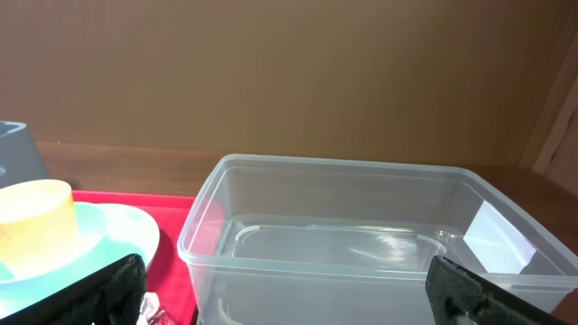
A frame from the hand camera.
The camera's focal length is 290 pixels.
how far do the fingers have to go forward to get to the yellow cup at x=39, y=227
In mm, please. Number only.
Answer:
141
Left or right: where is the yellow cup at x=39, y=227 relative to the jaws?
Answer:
left
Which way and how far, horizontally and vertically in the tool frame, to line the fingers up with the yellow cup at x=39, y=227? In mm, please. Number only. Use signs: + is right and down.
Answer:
-225, 93
